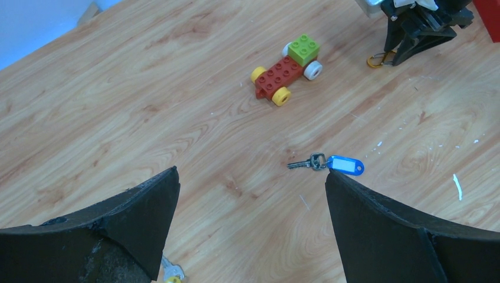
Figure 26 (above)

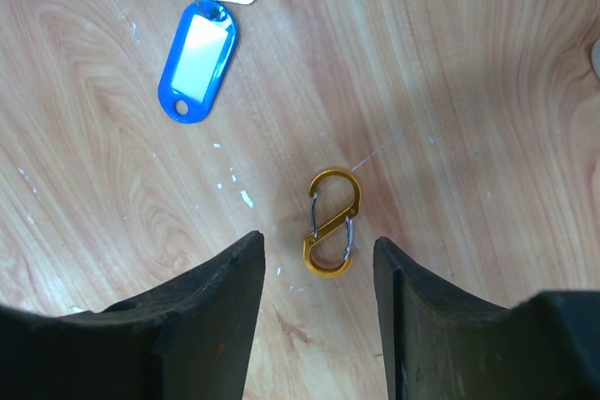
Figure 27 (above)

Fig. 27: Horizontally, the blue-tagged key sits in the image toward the left.
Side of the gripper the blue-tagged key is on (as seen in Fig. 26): right
